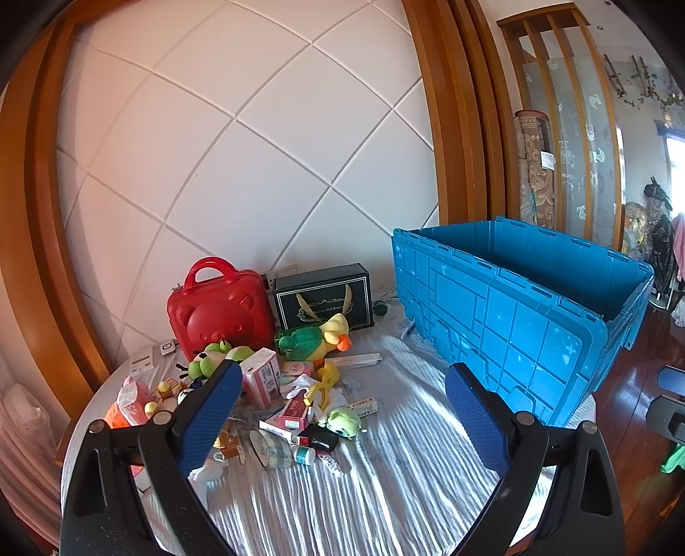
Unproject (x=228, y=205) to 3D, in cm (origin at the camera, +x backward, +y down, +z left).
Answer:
(-78.3, -27.8, 37.0)

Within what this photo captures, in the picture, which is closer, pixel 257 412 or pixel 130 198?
pixel 257 412

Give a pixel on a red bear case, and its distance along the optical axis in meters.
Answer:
(220, 310), 0.644 meters

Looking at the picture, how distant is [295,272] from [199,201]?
1.391ft

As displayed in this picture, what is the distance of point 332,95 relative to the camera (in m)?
0.758

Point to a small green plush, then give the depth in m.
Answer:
(342, 421), 0.425 m

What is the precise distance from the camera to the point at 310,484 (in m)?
0.359

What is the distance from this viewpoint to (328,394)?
532mm

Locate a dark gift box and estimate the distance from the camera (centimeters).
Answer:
(323, 297), 74.9 centimeters

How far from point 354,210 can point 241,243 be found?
0.421 metres

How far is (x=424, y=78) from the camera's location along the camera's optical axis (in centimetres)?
76.1

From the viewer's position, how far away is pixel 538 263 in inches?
23.30

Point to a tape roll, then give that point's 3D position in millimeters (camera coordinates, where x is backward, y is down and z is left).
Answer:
(269, 449), at (-377, 272, 121)

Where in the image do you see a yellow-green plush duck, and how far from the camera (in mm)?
(319, 338), 634 mm

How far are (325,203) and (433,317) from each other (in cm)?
56.7

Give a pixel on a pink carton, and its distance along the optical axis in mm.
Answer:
(261,376), 514 mm

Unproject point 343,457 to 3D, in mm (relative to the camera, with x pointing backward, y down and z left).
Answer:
(-406, 305, -5)

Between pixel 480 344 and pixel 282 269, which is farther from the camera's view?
pixel 282 269

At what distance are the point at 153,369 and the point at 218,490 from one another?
536 mm

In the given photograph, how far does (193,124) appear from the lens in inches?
25.17

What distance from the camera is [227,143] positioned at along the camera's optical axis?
2.324 feet

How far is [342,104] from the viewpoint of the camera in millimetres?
782

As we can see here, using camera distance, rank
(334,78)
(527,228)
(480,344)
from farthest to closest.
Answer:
1. (334,78)
2. (527,228)
3. (480,344)
